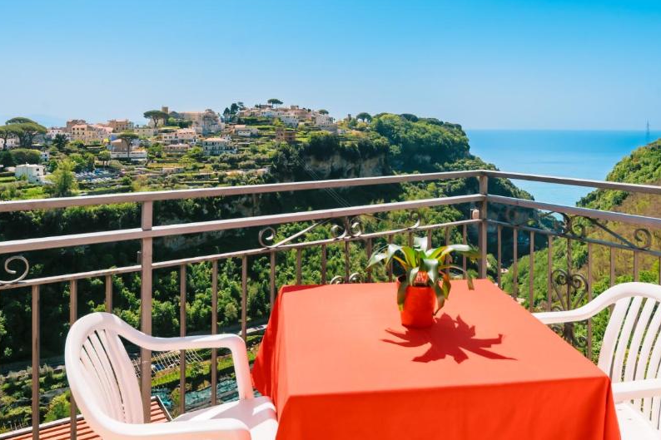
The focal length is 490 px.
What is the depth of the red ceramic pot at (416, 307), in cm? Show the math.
Edges: (418, 286), (418, 328)
Actual size ≈ 12.1 cm
Size in pixels = 328 - 286 = 42 px
Distance from the camera = focal length × actual size / size in pixels = 490 × 12.1 / 42 = 141.2 cm
